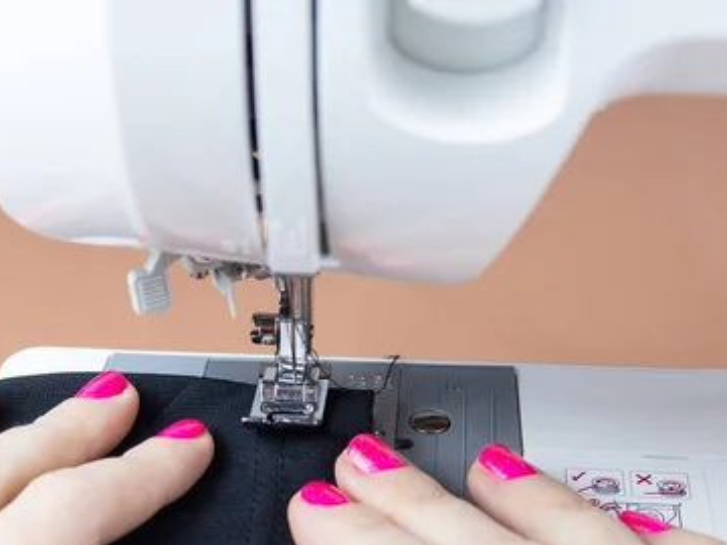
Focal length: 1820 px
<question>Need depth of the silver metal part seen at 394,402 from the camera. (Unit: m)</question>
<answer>0.465</answer>
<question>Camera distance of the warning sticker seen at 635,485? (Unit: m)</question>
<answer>0.438</answer>
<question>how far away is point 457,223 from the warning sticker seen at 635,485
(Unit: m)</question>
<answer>0.093</answer>
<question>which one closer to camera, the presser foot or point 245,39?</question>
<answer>point 245,39</answer>
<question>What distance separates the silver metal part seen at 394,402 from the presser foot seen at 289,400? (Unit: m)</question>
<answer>0.034</answer>
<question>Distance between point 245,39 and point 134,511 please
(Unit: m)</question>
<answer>0.109</answer>
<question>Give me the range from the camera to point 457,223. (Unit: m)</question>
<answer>0.383</answer>
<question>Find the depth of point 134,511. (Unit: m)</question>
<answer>0.405</answer>
